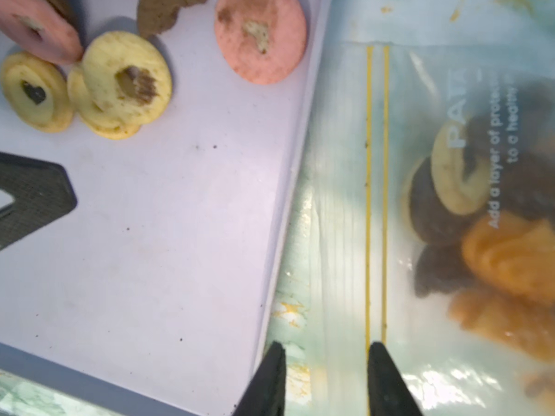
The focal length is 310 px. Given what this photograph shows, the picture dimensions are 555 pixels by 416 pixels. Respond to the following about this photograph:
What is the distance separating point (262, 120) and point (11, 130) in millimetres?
123

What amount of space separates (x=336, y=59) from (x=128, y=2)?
78mm

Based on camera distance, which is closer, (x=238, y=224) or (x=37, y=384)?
(x=238, y=224)

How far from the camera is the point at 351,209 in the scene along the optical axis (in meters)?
0.127

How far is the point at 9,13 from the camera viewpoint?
117 mm

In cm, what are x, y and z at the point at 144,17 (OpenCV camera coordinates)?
(-4.6, -6.3, 11.1)

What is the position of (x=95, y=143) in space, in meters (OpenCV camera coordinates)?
(-0.080, -0.028, 0.149)

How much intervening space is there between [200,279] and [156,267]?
2.5 cm

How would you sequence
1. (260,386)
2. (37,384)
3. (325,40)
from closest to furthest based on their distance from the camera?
(260,386) → (325,40) → (37,384)

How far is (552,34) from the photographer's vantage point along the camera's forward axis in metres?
0.083

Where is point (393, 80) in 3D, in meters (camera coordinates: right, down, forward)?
(0.041, -0.042, 0.101)

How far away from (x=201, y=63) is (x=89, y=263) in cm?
12.7

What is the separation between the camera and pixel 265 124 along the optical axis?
121 millimetres

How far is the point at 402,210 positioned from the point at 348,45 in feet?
0.195

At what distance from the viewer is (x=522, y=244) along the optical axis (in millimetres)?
87

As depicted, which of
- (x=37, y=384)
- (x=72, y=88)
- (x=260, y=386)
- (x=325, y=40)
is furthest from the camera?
(x=37, y=384)

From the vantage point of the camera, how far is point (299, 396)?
192 mm

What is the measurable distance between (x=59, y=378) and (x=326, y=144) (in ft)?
0.797

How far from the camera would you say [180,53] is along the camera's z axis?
11.8 cm

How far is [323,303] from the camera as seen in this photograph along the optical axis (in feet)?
0.505

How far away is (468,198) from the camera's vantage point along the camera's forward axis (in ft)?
0.306

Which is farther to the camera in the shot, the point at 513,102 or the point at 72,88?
the point at 72,88

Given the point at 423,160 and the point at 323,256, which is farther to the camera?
the point at 323,256
